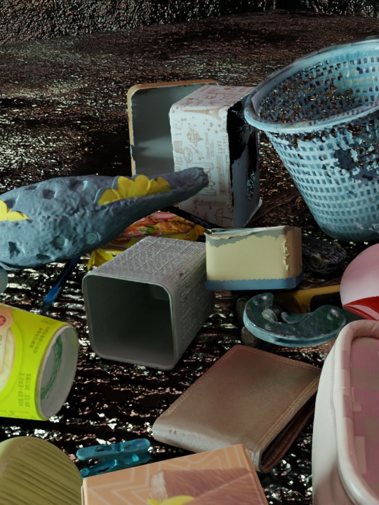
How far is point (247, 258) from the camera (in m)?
0.617
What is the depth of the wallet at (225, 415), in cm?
52.3
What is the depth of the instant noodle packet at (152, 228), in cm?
78.2
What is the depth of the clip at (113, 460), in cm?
47.9
